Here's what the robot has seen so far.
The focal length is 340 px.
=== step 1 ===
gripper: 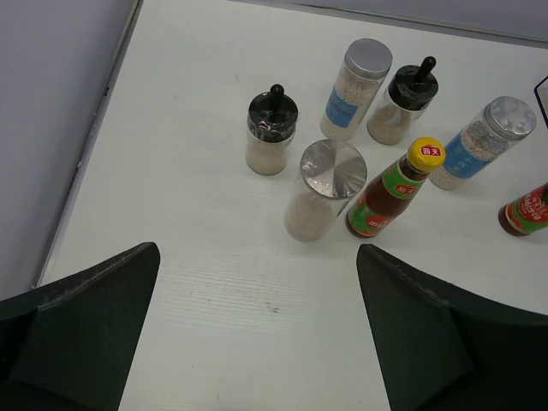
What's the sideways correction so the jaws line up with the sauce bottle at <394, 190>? Right by 5.3 inches.
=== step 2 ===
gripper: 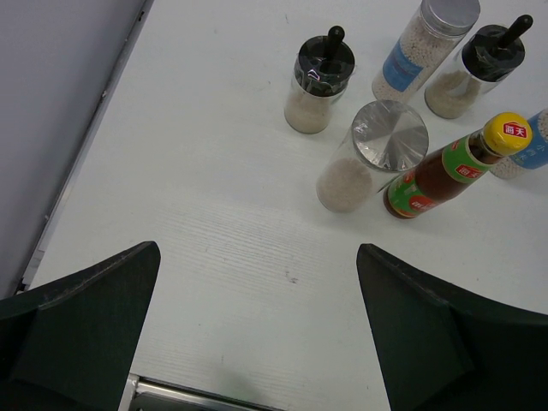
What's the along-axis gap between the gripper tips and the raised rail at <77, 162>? About 9.6 inches.
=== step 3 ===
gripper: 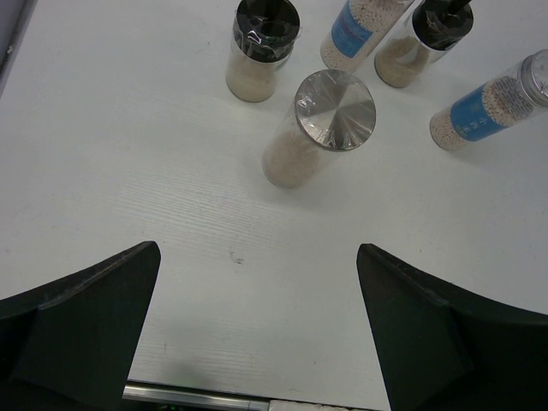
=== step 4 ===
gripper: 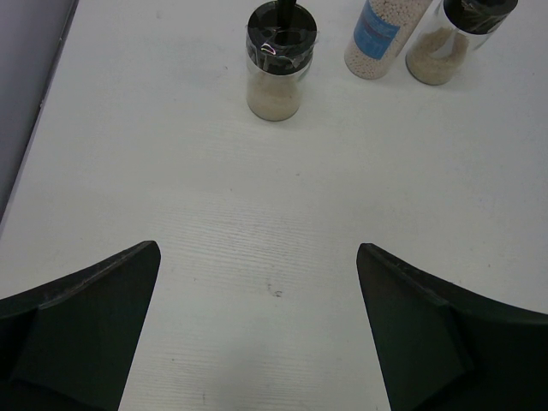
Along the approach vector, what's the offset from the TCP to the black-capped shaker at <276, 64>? About 7.9 inches.
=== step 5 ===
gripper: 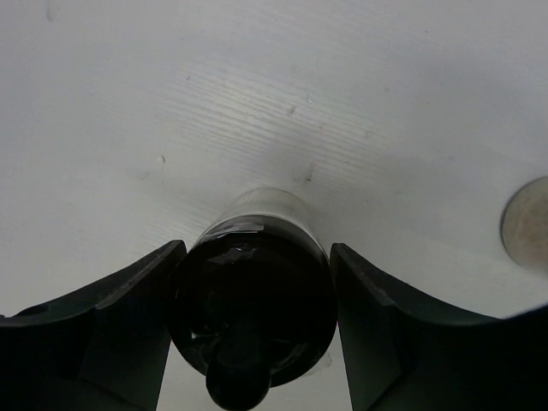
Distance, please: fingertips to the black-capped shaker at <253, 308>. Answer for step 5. About 1.9 inches.
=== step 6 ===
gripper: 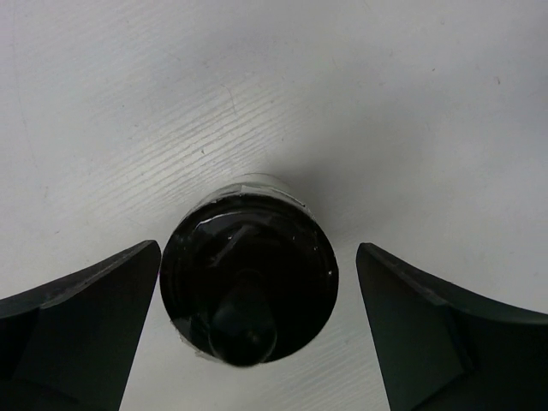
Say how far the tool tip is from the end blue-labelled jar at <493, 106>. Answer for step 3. About 13.9 inches.
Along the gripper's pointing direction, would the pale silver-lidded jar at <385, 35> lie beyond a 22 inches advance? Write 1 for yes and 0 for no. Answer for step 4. 0
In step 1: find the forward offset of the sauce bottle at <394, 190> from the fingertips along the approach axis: About 6.2 inches.
